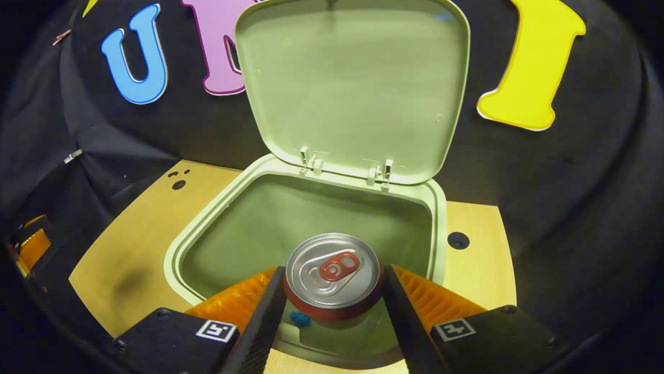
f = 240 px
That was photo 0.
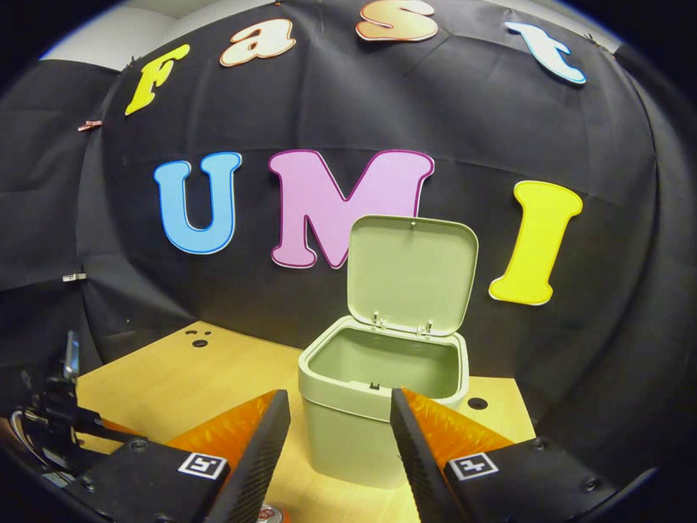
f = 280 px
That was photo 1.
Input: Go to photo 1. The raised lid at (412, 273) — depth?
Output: approximately 40.8 cm
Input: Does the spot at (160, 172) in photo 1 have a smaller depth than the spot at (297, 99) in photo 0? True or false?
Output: false
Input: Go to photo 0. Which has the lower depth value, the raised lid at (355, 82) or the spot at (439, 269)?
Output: the spot at (439, 269)
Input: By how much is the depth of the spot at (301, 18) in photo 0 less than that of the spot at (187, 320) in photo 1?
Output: 74.5 cm
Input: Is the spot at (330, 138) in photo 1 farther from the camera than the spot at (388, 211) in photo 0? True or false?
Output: true
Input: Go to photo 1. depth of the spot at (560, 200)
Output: approximately 42.5 cm
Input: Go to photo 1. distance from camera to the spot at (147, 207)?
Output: approximately 67.8 cm
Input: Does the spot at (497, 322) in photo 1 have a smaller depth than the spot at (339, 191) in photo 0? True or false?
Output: false
